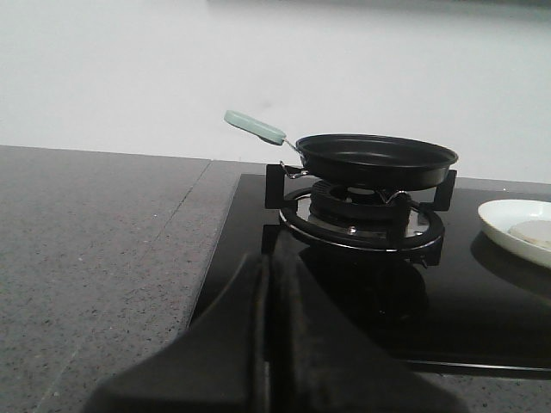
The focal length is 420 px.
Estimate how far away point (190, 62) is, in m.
0.698
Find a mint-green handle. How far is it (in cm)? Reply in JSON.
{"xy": [267, 132], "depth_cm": 38.2}
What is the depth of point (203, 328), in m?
0.078
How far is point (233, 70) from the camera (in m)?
0.702
